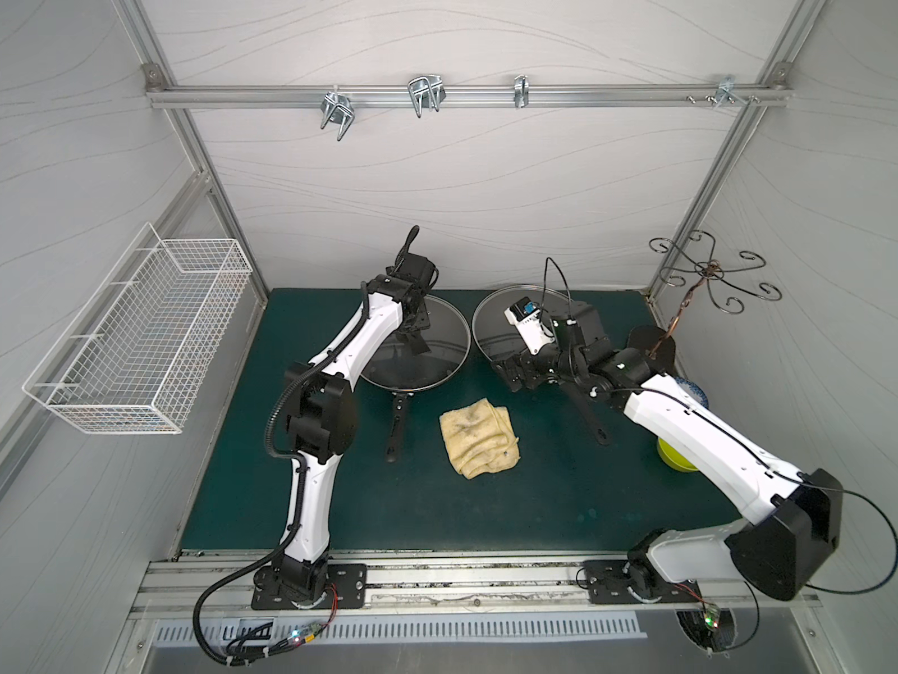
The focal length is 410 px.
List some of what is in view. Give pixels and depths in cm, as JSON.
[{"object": "yellow cleaning cloth", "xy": [480, 438], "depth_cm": 92.4}, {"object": "black base copper hook stand", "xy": [703, 267], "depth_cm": 84.4}]
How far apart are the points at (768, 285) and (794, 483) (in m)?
0.515
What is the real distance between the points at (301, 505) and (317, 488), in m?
0.040
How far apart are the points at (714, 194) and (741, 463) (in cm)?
79.5
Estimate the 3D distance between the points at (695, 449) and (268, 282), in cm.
115.5
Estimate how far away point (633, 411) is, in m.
0.532
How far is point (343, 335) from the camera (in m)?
0.613
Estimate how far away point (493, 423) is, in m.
0.949
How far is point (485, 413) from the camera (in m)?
0.964
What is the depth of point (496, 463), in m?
0.895
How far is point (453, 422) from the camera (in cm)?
94.9
